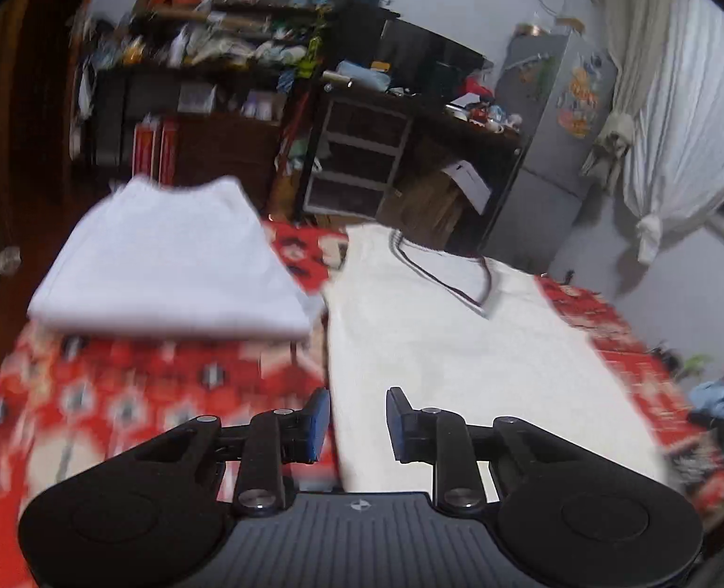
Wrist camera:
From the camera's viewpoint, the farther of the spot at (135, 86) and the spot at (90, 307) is the spot at (135, 86).
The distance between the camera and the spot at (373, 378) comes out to 0.9ft.
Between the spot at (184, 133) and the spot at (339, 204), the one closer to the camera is the spot at (184, 133).
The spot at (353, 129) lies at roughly 5.5ft from the camera.
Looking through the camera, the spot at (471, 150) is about 5.2ft away.
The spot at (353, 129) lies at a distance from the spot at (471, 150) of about 2.0ft.
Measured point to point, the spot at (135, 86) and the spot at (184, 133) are 2.2ft apart.
